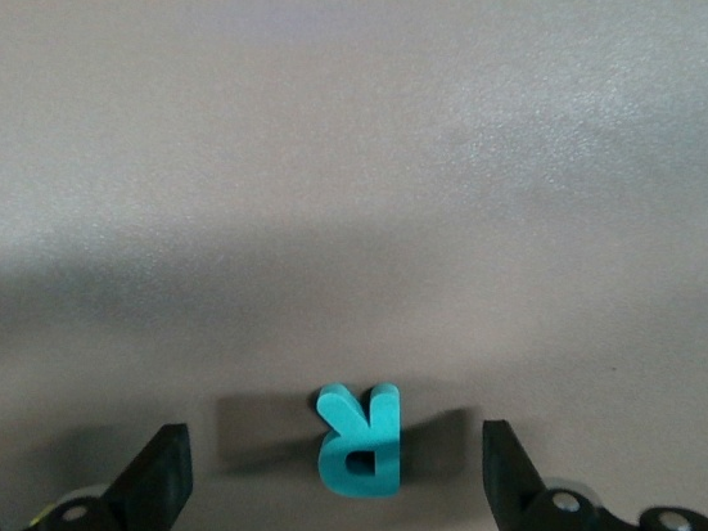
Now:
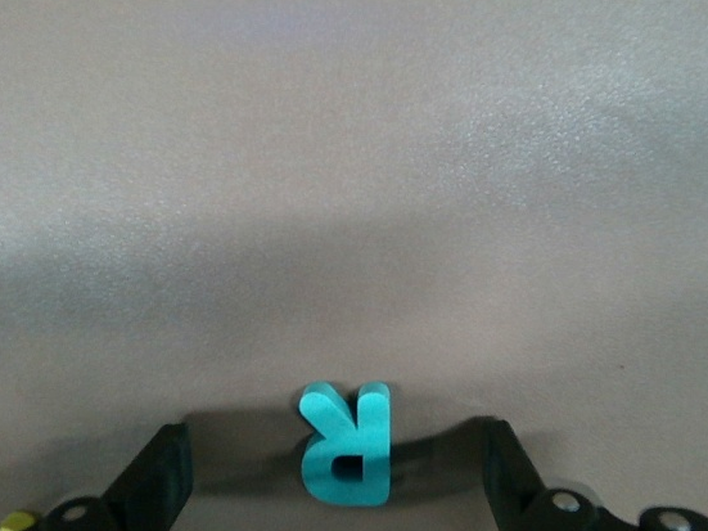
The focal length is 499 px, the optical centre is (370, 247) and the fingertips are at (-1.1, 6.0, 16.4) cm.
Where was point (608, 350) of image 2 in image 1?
[601, 353]
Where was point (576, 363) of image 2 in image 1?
[571, 365]
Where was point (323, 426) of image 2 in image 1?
[338, 424]
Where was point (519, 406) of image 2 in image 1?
[519, 406]
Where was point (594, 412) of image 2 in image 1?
[588, 410]
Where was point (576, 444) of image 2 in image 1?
[571, 440]
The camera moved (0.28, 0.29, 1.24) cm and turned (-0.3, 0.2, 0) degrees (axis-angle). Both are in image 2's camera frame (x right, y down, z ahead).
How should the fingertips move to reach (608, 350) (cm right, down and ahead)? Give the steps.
Match in image 1: (601, 353)
Lens distortion: small
Without the rotation = (601, 353) rotated by (0.3, -0.2, 0) degrees = (599, 350)
Disparity in x = 599 - 608 = -9 px, too small to triangulate
Depth ≈ 14.4 cm
Right of the camera = (x - centre x) * depth / focal length = (608 - 370) * 14.4 / 499 = 6.9 cm
Down from the camera = (y - centre y) * depth / focal length = (350 - 247) * 14.4 / 499 = 3.0 cm
From the fingertips = (right, down, depth) - fingertips = (6.9, 3.0, 14.4) - (-1.1, 6.0, 16.4) = (8.0, -3.0, -2.0) cm
Is that point where the fingertips would close? no
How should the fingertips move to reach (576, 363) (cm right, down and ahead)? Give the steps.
Match in image 1: (571, 365)
Lens distortion: small
Without the rotation = (571, 365) rotated by (0.3, -0.2, 0) degrees = (569, 362)
Disparity in x = 569 - 576 = -7 px, too small to triangulate
Depth ≈ 14.5 cm
Right of the camera = (x - centre x) * depth / focal length = (576 - 370) * 14.5 / 499 = 6.0 cm
Down from the camera = (y - centre y) * depth / focal length = (363 - 247) * 14.5 / 499 = 3.4 cm
From the fingertips = (right, down, depth) - fingertips = (6.0, 3.4, 14.5) - (-1.1, 6.0, 16.4) = (7.1, -2.6, -1.9) cm
Is that point where the fingertips would close? no
